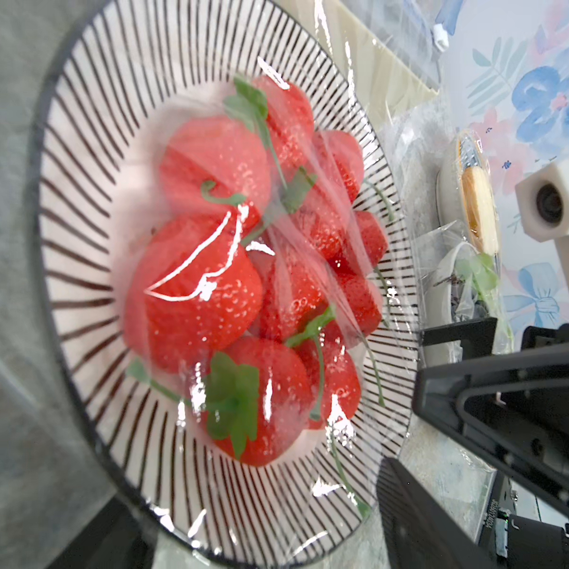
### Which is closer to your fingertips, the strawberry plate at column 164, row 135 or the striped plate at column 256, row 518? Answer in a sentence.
The closer one is the striped plate.

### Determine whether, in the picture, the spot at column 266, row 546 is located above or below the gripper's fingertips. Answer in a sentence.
The spot at column 266, row 546 appears below the gripper's fingertips in the picture.

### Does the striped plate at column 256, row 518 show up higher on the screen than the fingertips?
No.

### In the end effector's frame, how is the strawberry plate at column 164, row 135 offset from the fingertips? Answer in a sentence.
You'd move 3.8 cm to the left, 8.3 cm up and 5.8 cm forward.

